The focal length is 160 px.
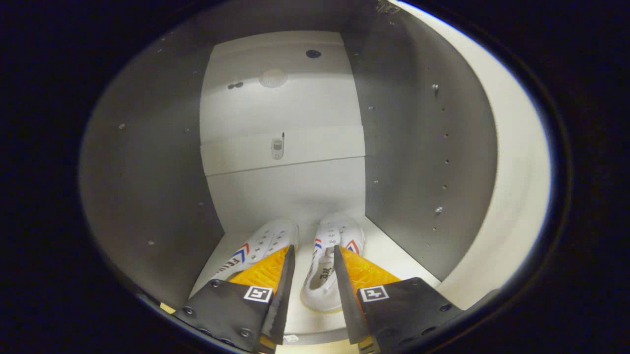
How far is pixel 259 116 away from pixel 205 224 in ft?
0.861

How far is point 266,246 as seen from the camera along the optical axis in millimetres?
229

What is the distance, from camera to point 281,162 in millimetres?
303

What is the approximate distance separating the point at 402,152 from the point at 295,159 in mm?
194

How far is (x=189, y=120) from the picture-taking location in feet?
0.679

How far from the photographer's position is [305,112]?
0.941ft

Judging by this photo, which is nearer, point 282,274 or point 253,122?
point 282,274

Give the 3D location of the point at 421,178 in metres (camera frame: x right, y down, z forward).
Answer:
(0.130, -0.007, 0.175)

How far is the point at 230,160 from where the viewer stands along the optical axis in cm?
28.1

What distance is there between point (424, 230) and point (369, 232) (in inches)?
5.22

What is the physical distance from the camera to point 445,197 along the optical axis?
136mm

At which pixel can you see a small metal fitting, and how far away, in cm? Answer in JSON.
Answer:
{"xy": [276, 147], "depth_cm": 29.4}

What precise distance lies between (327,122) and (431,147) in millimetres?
210

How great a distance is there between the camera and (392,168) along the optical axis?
24.0 cm

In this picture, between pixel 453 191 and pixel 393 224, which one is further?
pixel 393 224

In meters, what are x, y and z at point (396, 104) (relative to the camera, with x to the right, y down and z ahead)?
(0.111, -0.130, 0.187)

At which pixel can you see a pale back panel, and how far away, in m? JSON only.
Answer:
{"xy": [280, 191], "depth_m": 0.319}

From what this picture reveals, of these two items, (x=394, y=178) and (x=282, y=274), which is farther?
(x=394, y=178)

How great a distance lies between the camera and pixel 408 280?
0.223 feet

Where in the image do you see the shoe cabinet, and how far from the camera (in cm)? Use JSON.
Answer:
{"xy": [419, 147], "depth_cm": 17.0}
